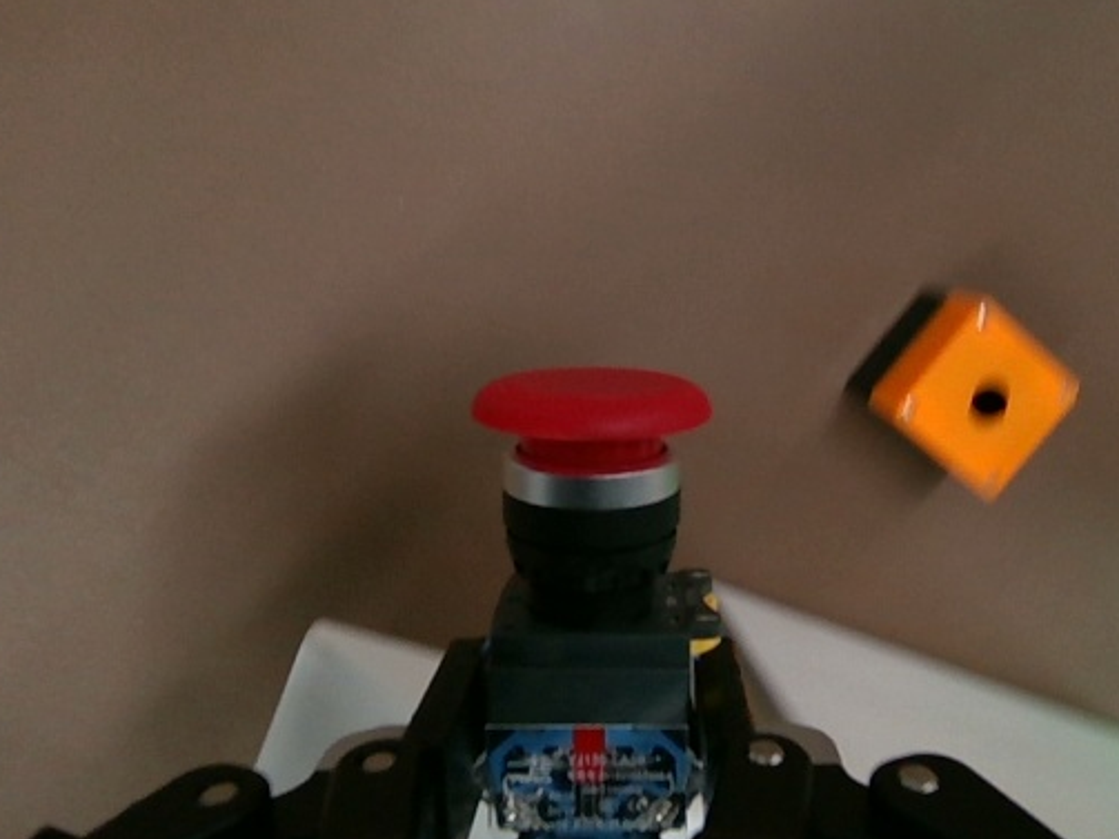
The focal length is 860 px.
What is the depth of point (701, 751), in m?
0.138
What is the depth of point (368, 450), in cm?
44.8
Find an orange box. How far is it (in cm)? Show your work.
Position in the image: (957, 374)
Edges: (897, 326), (1040, 446)
Apparent size = sqrt((1040 - 897)^2 + (446 - 326)^2) = 187 px
Physical size: about 9.8 cm
Distance = focal length * physical size / apparent size = 860 * 9.8 / 187 = 45.1 cm
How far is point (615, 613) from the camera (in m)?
0.139
